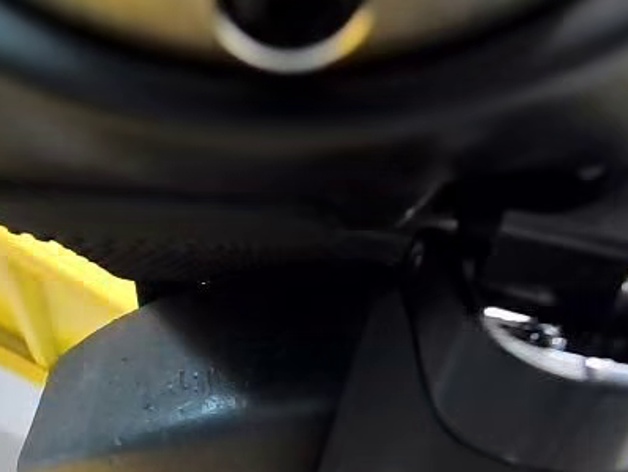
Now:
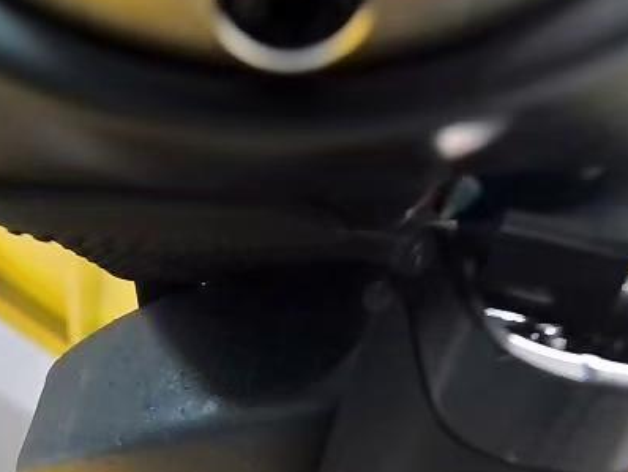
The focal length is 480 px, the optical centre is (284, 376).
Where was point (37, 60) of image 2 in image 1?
on the gripper
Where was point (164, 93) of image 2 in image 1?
on the gripper
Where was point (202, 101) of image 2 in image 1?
on the gripper
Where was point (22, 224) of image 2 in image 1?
on the gripper
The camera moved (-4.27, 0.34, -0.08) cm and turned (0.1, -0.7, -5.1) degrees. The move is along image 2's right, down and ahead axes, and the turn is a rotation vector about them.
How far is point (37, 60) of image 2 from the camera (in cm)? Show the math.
Match in image 1: it moves with the camera, so can't triangulate
Depth ≈ 4.5 cm
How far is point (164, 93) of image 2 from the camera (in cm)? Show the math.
Match in image 1: it moves with the camera, so can't triangulate
Depth ≈ 4.7 cm
